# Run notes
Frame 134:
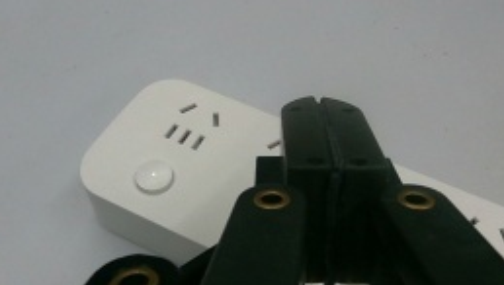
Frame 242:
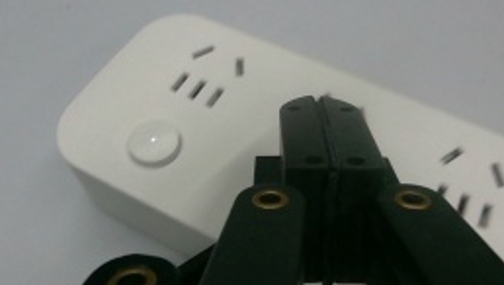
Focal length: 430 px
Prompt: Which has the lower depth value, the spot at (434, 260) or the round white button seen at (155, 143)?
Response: spot at (434, 260)

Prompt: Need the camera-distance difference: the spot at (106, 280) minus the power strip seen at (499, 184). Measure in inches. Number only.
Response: -2.0

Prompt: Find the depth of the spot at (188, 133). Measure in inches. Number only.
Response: 5.0

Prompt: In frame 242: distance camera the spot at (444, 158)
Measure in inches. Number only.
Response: 4.7

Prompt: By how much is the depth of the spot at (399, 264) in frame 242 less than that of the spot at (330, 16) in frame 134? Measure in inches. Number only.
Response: 8.7

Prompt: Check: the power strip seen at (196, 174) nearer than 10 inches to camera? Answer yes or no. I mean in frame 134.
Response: Yes

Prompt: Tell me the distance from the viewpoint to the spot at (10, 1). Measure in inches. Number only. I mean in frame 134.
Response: 11.3

